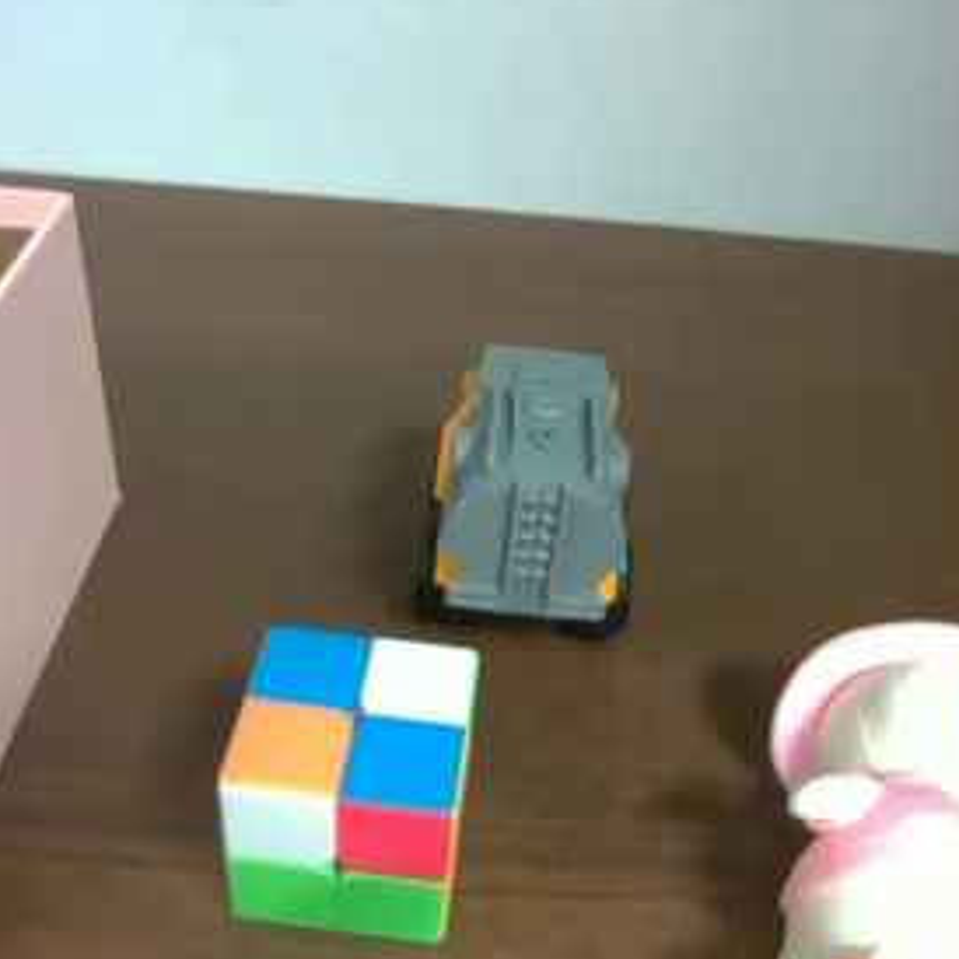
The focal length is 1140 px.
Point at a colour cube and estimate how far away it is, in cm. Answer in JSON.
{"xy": [348, 743], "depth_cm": 24.3}
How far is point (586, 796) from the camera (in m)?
0.30
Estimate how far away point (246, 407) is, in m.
0.43
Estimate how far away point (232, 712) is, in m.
0.31
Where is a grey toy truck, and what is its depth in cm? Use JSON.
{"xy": [530, 544], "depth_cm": 30.3}
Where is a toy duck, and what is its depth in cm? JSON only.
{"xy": [908, 715], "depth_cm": 27.2}
